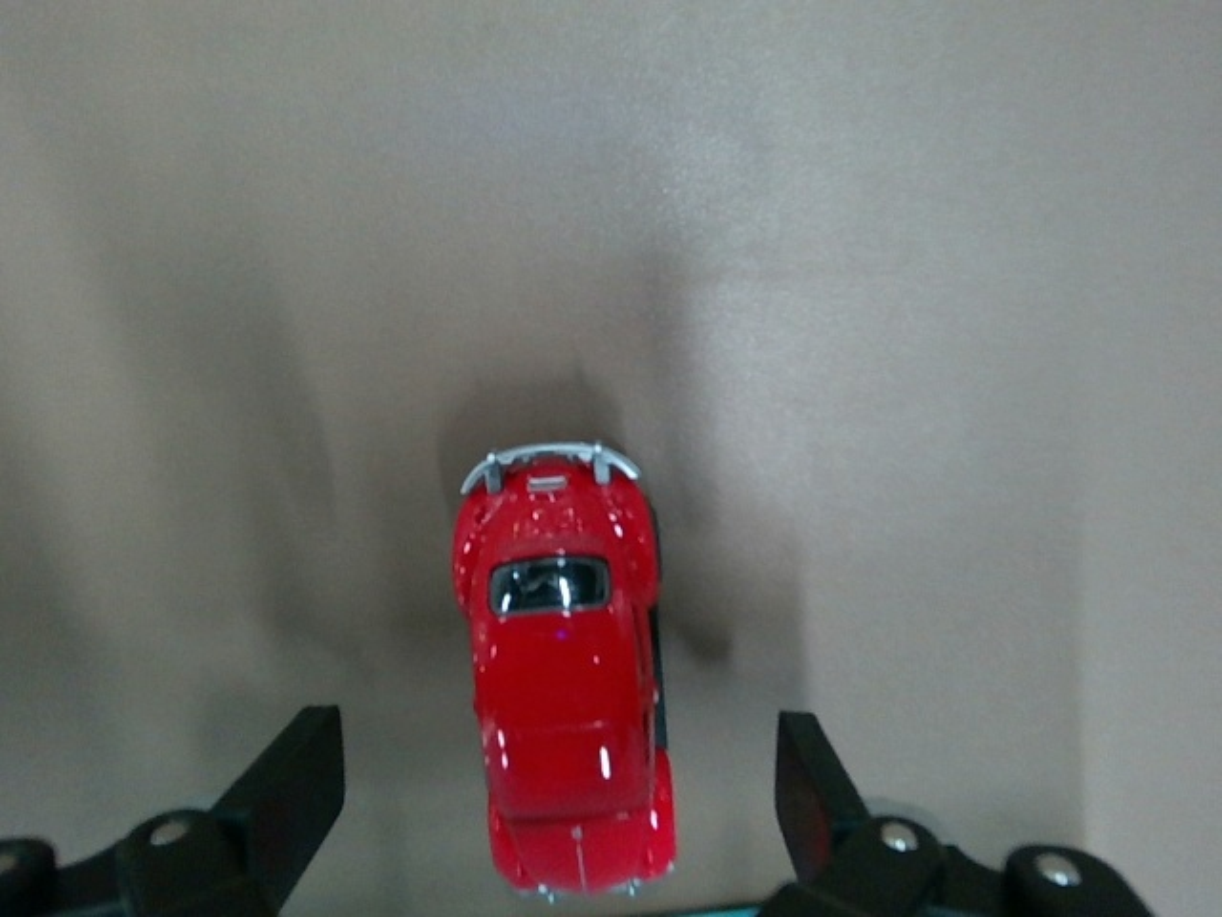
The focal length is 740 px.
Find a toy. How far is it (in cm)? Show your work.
Location: (558, 568)
Opposite edges: (473, 675), (658, 664)
Span in the image = √((658 − 473)² + (675 − 664)²) = 185 px
Actual span ≈ 4.1 cm
Distance from the camera = focal length × actual span / span in the image = 740 × 4.1 / 185 = 16.4 cm
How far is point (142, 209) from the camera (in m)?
0.16
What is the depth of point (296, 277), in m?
0.17
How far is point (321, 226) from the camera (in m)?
0.16
